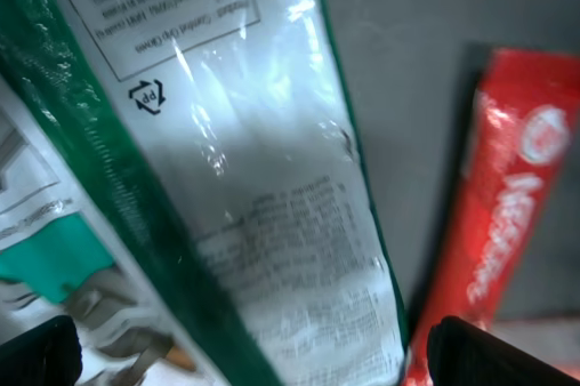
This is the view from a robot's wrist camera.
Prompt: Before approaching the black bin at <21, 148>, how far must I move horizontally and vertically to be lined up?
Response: not found

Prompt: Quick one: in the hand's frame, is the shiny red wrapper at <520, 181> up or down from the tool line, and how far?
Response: 28 mm up

